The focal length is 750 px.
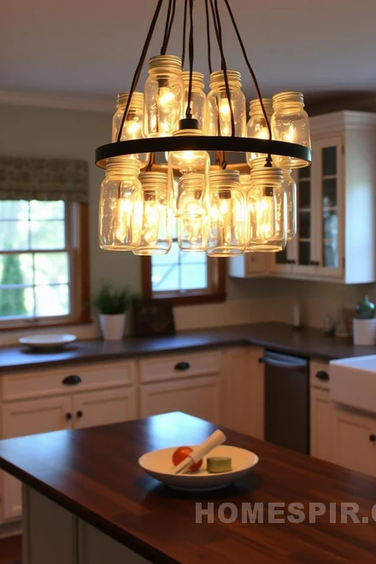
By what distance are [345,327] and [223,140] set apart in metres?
3.61

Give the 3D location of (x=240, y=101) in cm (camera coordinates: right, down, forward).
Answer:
(14, -47, 196)

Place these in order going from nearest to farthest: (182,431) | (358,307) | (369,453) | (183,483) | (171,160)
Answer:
(171,160)
(183,483)
(182,431)
(369,453)
(358,307)

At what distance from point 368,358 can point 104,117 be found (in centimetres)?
234

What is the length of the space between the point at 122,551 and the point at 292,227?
1.06 meters

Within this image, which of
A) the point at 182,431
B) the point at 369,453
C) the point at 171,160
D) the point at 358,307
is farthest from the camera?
the point at 358,307

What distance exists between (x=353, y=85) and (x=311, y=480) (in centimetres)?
287

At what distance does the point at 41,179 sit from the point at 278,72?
164 cm

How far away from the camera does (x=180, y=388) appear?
4747mm

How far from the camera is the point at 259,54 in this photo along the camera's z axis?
144 inches

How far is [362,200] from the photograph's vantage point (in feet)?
15.5

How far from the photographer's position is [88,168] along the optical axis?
16.3ft

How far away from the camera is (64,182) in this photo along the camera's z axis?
483cm

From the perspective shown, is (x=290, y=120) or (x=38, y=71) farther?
(x=38, y=71)

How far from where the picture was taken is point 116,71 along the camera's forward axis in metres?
4.00

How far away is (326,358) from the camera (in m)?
4.30

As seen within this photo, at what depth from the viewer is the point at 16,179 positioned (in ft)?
15.2

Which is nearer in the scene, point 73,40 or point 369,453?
point 73,40

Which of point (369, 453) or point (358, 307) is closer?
point (369, 453)

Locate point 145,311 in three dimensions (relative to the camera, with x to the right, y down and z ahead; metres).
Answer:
(-0.29, 0.20, 5.15)

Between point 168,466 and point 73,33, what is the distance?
192cm

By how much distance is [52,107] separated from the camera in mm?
4822

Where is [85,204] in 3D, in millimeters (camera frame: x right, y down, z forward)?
(-676, -515, 4977)
